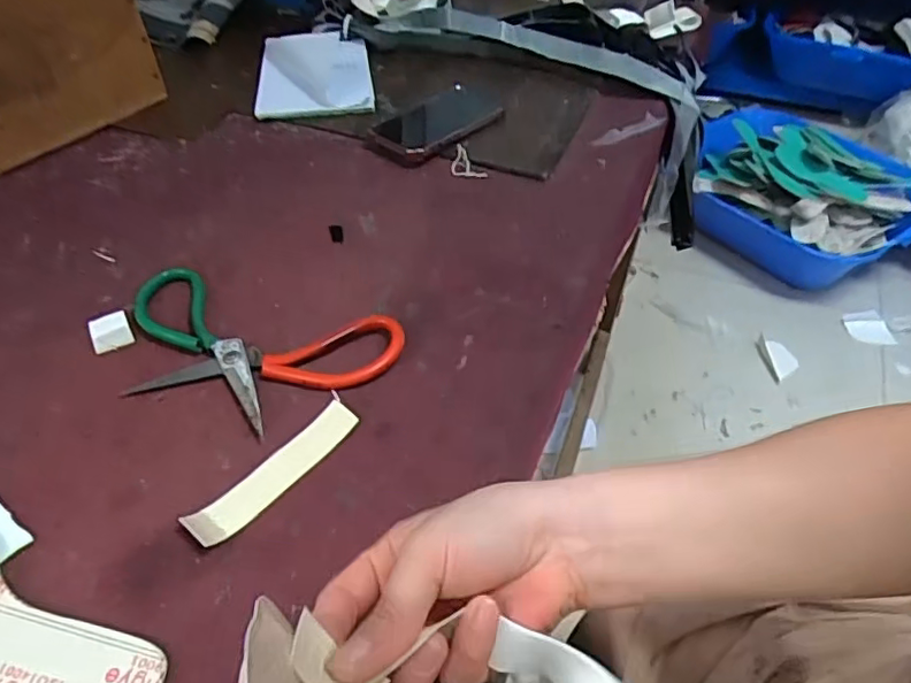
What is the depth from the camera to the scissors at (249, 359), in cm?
47.8
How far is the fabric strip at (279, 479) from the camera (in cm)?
40.9
